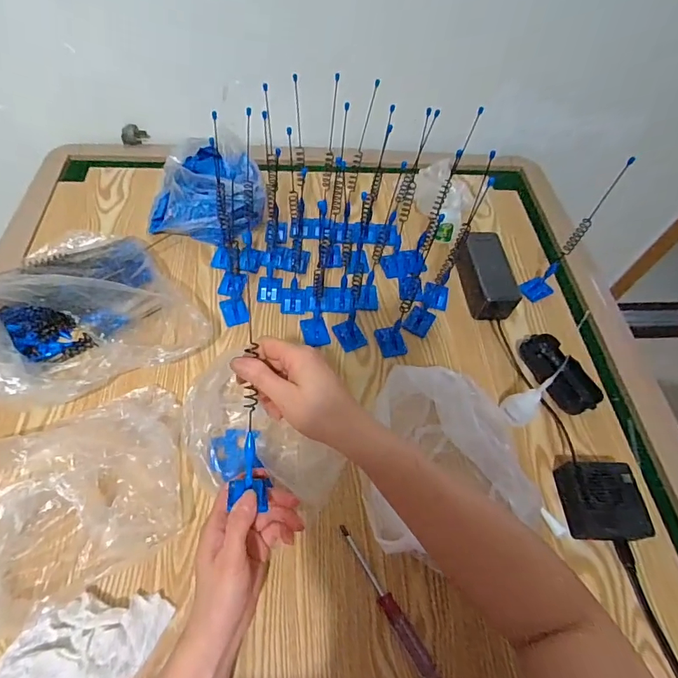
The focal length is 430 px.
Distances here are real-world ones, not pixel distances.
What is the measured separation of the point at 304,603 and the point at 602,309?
1.925 ft

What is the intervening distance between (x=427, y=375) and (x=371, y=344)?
0.346ft

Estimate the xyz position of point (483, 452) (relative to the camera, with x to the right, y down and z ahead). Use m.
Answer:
(0.154, 0.124, 0.480)

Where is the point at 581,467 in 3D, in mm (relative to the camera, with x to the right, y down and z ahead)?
(268, 144, 502)

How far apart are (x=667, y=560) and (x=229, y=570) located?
463mm

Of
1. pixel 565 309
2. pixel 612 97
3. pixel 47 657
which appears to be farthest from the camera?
pixel 612 97

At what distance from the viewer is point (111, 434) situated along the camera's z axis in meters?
0.44

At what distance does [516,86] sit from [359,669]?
106.4 centimetres

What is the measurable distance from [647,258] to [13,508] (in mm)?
1541

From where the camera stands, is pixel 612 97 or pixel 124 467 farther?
pixel 612 97

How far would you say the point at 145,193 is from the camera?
2.322 ft

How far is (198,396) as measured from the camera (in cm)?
46.3

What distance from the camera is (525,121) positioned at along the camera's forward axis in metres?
0.97

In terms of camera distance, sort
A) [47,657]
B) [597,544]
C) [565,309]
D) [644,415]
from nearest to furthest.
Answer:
[47,657]
[597,544]
[644,415]
[565,309]

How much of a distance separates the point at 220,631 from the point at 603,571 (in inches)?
15.76

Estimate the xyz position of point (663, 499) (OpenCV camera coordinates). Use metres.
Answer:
(0.384, 0.193, 0.546)

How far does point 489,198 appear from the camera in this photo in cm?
77.4

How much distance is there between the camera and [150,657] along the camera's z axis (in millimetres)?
377

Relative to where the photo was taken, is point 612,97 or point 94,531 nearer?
point 94,531

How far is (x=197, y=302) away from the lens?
1.962ft

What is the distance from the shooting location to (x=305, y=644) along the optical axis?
15.85 inches

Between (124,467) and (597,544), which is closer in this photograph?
(124,467)

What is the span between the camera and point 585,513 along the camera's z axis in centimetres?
48.5
